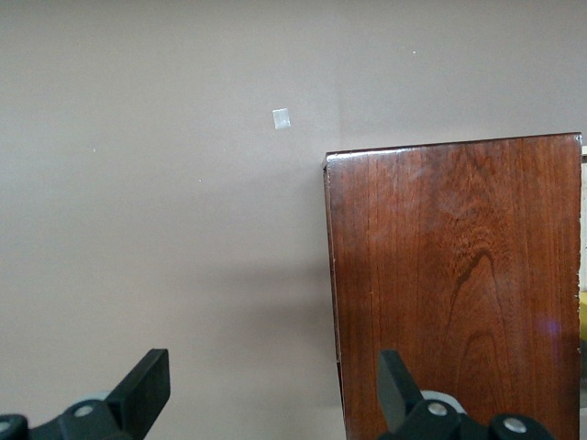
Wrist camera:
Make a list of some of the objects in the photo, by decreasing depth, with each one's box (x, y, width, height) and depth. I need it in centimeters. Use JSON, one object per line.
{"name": "clear tape piece", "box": [272, 108, 19, 21], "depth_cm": 56.2}
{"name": "brown wooden box", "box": [325, 133, 256, 307], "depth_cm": 36.9}

